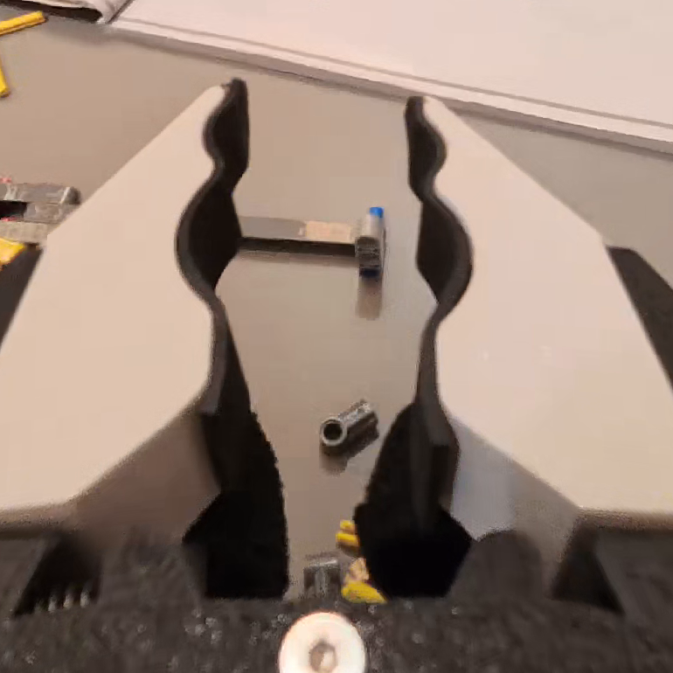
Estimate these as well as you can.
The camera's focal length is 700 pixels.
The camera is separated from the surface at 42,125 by 253 millimeters.
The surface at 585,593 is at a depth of 71 millimeters.
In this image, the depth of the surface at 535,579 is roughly 64 millimeters.
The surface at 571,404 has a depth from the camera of 76 millimeters.
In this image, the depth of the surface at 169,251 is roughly 92 millimeters.
